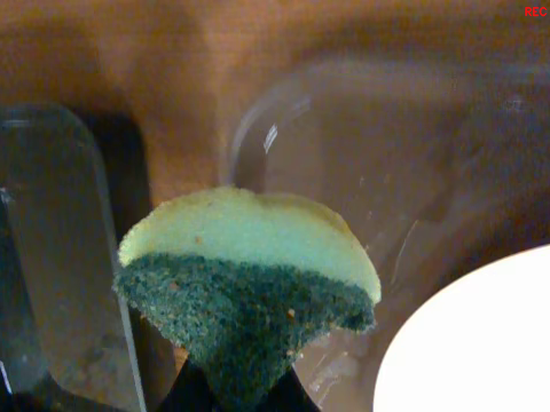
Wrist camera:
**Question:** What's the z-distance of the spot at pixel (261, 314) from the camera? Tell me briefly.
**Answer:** About 2.8 inches.

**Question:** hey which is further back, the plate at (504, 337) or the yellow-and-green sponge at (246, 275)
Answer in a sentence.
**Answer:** The plate, it's more distant.

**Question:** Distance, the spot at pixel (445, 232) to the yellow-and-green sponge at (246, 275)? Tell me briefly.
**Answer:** About 4.5 inches apart.

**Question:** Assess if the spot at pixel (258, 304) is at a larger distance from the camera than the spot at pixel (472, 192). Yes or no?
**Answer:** No.

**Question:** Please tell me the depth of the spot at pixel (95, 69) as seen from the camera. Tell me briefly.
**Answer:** Depth: 7.2 inches.

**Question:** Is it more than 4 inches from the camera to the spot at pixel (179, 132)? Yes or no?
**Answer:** Yes.

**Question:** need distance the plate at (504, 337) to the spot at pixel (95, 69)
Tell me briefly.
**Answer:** About 8.9 inches, straight-line.

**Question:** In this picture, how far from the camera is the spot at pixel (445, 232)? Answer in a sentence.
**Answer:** I'd say 6.3 inches.

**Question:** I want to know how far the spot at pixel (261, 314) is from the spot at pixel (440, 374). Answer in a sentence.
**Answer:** They're about 5.7 inches apart.

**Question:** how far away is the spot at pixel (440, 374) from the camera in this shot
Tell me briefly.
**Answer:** Estimated at 7.0 inches.

